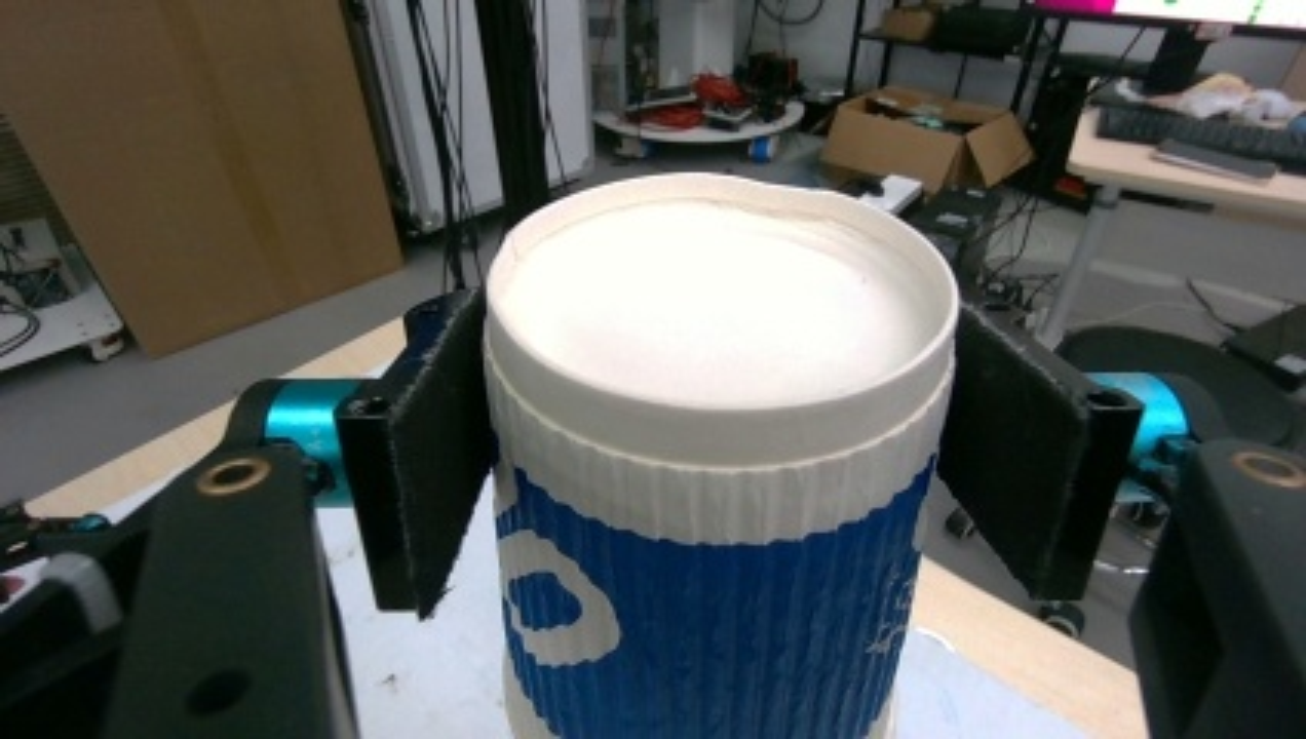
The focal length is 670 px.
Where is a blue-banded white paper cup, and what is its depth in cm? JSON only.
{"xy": [722, 318], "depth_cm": 8.6}
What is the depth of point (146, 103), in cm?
152.0
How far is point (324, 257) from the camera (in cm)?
194.7
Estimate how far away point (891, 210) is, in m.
1.587
